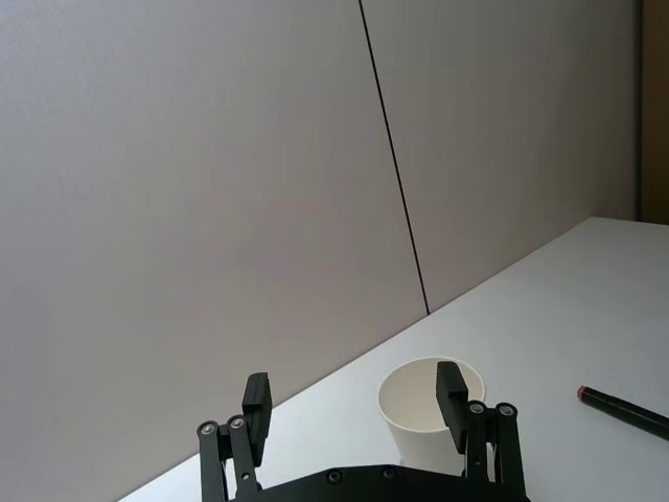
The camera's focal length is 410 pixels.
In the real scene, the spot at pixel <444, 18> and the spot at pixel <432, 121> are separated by 0.134 metres, point to point.
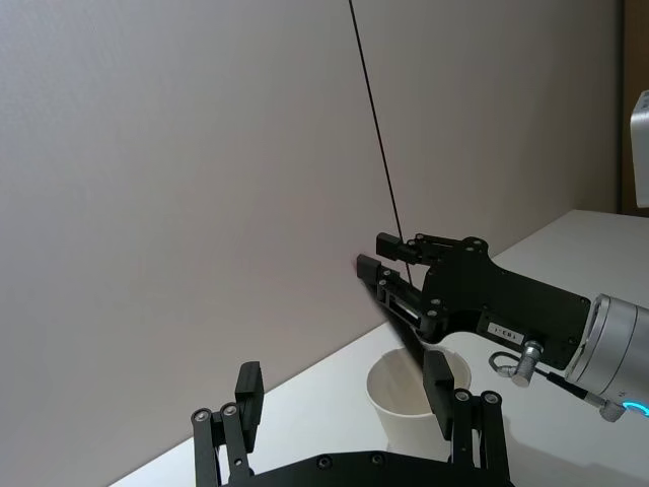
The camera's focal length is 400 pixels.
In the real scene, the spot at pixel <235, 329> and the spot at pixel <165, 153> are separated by 0.224 metres, point to point.
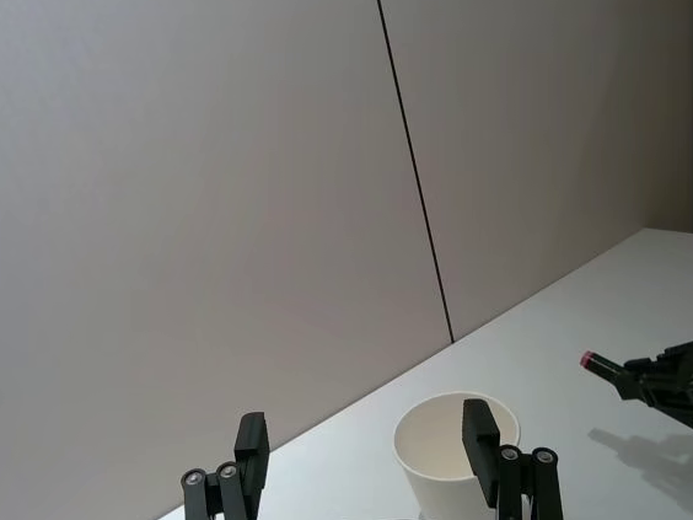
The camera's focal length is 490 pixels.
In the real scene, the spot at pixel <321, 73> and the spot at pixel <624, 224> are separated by 0.567 metres, point to point.
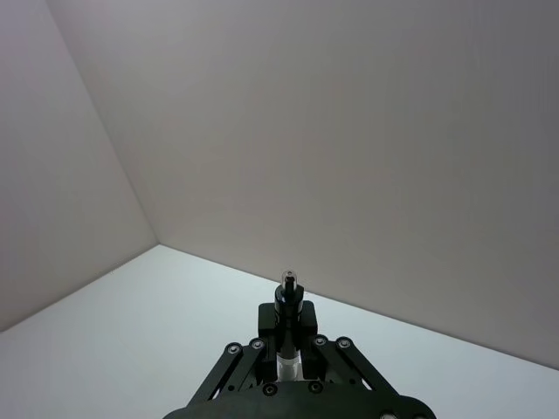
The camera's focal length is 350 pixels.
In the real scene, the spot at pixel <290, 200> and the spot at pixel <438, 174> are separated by 0.223 metres, point to point.
